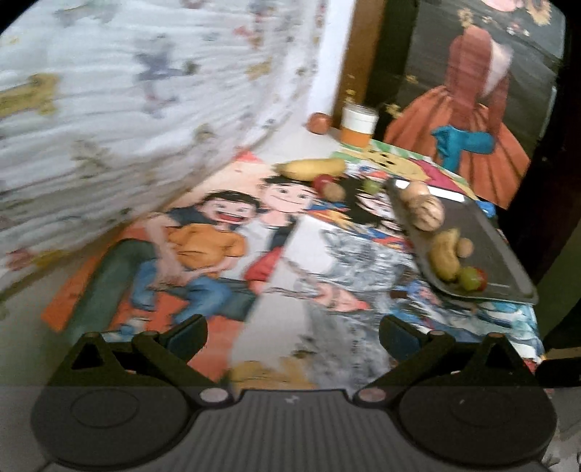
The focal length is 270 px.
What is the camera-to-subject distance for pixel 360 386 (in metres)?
0.155

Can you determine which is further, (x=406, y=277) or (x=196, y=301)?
(x=406, y=277)

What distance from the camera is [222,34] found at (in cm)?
19.7

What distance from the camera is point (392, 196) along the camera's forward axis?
413 mm

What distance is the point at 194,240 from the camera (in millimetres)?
247

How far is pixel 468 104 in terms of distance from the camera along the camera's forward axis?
0.684 m

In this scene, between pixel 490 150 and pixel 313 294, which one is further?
pixel 490 150

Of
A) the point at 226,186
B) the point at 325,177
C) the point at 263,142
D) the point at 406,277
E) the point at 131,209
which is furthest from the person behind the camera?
the point at 263,142

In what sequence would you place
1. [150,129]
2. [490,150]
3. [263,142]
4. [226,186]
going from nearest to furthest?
[150,129] < [226,186] < [263,142] < [490,150]

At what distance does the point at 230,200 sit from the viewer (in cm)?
32.2

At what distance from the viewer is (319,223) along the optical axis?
30.5cm

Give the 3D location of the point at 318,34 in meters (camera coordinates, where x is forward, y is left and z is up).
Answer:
(0.422, -0.054, 0.452)

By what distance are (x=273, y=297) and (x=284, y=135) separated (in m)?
0.473

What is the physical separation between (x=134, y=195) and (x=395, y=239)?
0.294 m

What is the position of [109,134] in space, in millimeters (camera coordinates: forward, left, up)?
(147, 131, 84)

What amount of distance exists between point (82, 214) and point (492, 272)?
0.464 meters

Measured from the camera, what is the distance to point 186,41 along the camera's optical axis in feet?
0.540

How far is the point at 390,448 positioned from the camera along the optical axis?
3.8 centimetres

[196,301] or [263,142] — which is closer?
[196,301]

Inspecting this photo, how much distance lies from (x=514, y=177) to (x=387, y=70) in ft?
2.078

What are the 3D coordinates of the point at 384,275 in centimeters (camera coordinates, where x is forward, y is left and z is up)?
(26.2, -9.4, -2.3)

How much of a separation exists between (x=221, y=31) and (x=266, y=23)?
0.099 meters

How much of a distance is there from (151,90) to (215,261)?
0.159 metres
